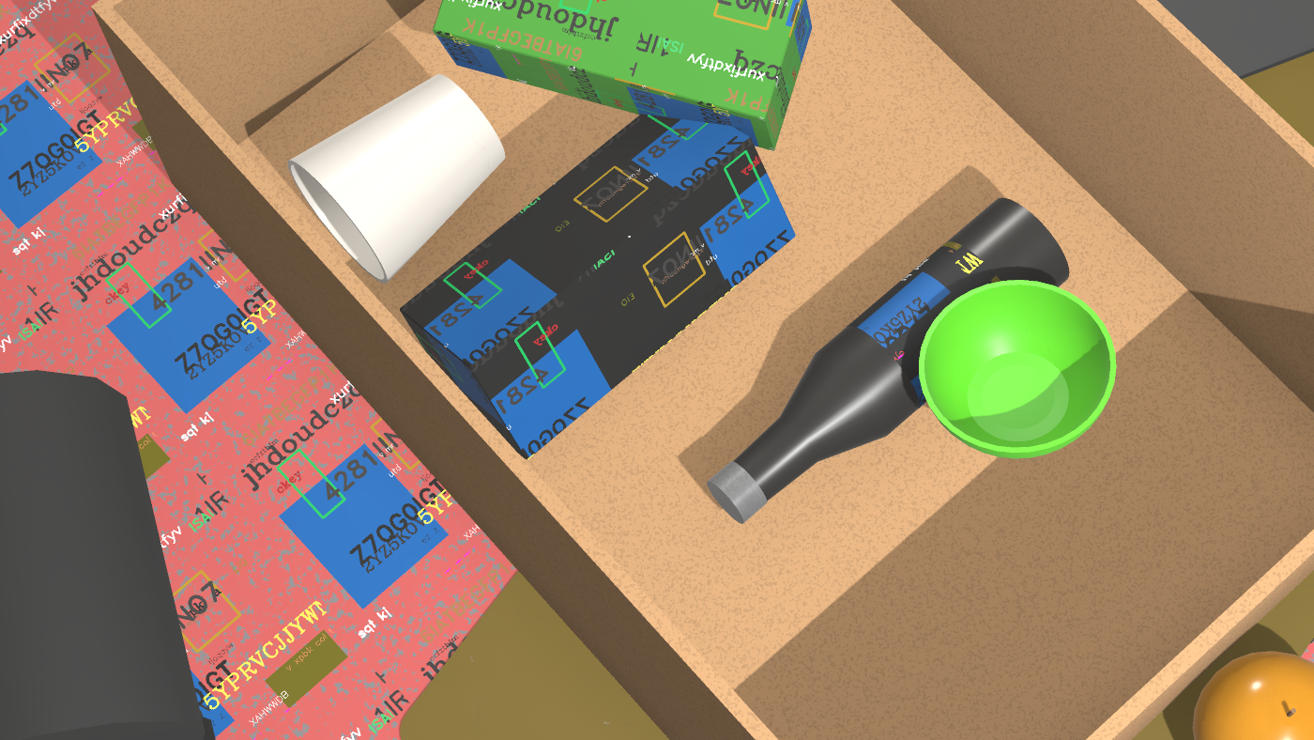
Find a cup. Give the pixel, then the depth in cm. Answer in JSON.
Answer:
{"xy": [398, 173], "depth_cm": 139.1}

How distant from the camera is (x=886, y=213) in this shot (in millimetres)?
1468

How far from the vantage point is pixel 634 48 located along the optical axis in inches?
53.48

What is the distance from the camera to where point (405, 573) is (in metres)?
1.402

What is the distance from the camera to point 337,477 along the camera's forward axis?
1421 mm

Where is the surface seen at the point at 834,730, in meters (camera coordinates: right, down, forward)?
(0.096, 0.193, 1.368)

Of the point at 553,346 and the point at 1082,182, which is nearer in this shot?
the point at 553,346

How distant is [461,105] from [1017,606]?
411mm

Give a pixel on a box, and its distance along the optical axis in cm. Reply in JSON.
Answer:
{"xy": [600, 273], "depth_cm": 135.0}

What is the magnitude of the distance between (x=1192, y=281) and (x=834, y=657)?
0.297m

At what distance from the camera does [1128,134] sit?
4.523ft

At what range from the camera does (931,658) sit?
138.1 centimetres

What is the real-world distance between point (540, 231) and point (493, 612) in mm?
210

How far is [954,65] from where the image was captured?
4.919 feet

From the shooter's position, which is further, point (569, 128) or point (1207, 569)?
point (569, 128)

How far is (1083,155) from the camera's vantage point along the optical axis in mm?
1442

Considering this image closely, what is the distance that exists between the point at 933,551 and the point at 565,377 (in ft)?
0.740

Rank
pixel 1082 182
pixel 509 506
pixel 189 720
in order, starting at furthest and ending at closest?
pixel 1082 182 → pixel 509 506 → pixel 189 720

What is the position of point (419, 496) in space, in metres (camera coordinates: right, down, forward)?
(-0.132, 0.070, 1.417)
